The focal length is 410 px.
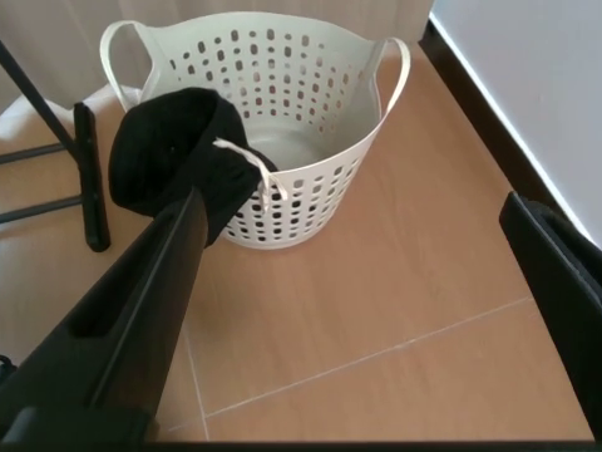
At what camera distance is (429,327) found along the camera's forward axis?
0.800m

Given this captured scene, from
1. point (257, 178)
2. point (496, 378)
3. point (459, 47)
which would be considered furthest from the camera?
point (459, 47)

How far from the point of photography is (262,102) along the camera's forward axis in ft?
3.027

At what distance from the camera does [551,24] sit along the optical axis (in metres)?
0.752

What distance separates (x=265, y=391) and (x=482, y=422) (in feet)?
1.307

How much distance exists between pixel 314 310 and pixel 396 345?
175 mm

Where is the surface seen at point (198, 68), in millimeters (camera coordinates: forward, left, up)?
(782, 192, 299)

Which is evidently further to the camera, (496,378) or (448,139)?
(448,139)

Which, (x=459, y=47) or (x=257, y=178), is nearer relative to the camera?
(x=257, y=178)

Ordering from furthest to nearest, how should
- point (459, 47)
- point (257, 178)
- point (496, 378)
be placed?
point (459, 47)
point (496, 378)
point (257, 178)

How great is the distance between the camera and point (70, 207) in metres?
0.911

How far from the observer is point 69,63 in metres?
0.942

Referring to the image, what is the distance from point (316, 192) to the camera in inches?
26.18

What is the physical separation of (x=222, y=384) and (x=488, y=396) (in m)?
0.493

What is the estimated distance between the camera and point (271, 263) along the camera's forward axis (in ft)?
2.818

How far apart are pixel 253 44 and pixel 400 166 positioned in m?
0.439

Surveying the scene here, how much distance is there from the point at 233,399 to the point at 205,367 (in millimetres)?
80

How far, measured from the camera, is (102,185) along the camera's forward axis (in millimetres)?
932

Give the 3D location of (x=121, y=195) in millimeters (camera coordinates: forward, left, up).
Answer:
(558, 240, 41)

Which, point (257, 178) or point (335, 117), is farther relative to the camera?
point (335, 117)

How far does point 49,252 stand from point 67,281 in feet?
0.267

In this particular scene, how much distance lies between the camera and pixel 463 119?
1070 mm

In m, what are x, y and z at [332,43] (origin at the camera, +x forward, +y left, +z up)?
(0.760, -0.062, 0.343)
